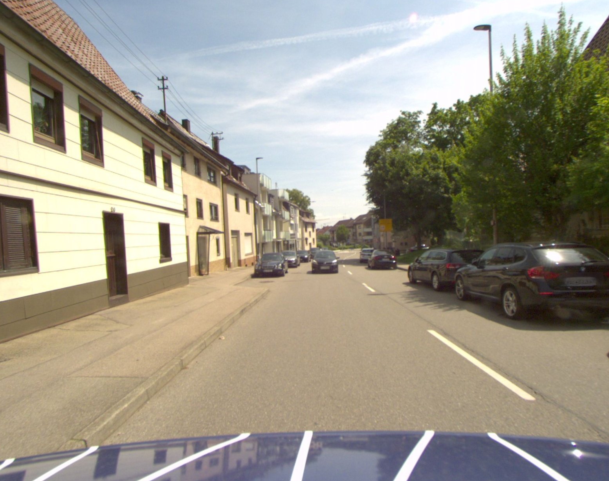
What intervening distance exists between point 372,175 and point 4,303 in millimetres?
45437

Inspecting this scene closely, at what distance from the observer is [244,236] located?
97.1ft

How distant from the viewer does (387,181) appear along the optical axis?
35.8 m

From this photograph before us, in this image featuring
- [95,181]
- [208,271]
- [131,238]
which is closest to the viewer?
[95,181]

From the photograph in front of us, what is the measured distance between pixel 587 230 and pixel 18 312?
15.5 metres

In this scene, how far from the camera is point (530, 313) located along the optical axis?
20.6 feet

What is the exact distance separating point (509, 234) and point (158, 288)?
12602mm

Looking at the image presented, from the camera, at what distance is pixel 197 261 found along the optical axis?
18.9 metres

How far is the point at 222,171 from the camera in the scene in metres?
23.9

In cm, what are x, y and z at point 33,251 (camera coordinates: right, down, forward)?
(-463, 20, 620)

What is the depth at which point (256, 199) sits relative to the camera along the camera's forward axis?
3416 cm

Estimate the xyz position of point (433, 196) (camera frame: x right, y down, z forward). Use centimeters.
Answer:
(1113, -372, 3073)

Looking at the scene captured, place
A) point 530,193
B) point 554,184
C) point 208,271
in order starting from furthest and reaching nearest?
point 208,271 → point 554,184 → point 530,193

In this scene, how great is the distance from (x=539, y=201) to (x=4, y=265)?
12998mm

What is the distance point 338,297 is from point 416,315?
4.06 m

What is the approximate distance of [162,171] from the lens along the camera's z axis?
1313cm

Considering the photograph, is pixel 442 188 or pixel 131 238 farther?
pixel 442 188

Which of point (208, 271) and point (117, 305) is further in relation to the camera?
point (208, 271)

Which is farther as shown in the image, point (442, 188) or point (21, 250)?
point (442, 188)

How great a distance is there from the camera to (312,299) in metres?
12.0

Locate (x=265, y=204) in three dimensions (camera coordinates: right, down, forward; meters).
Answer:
(-3.83, -3.52, 35.92)

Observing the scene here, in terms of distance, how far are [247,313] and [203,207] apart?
12405 mm

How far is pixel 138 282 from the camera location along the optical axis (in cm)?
992
